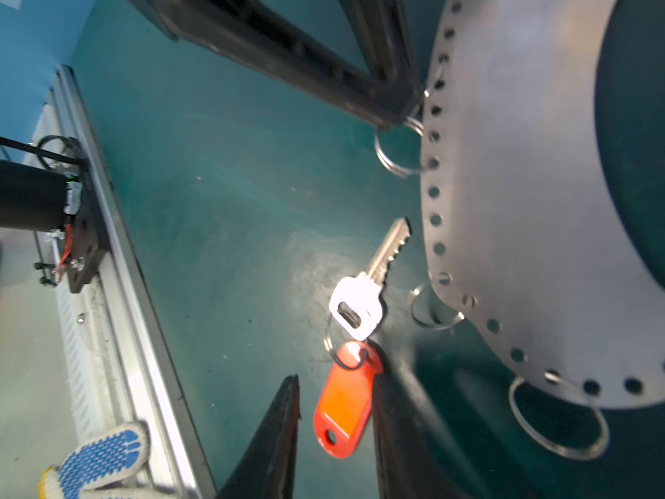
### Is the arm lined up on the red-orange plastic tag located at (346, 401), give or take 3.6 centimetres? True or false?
True

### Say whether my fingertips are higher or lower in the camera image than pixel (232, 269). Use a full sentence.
The fingertips are lower in the camera image.

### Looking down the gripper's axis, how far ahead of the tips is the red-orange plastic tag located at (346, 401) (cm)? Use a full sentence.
The approach-axis offset between the TCP and the red-orange plastic tag located at (346, 401) is 1.1 centimetres.

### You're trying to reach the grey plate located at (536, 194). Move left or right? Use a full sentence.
In this image, the grey plate located at (536, 194) sits on the gripper's right.

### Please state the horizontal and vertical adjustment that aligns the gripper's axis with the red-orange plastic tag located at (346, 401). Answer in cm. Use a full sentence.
To line the gripper up with the red-orange plastic tag located at (346, 401) in its own frame, it should move 0.7 centimetres to the right and 2.4 centimetres down.

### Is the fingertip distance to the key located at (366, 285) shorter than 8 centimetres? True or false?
True

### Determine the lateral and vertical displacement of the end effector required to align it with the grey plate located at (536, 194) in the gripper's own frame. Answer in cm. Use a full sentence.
In the end effector's frame, pointing the fingers straight at the grey plate located at (536, 194) calls for a shift of 7.2 centimetres to the right and 5.3 centimetres up.

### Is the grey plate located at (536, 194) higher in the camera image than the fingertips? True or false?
True.

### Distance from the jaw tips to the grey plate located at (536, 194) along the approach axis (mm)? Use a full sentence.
Along where the gripper points, the separation between its tips and the grey plate located at (536, 194) is 29 millimetres.

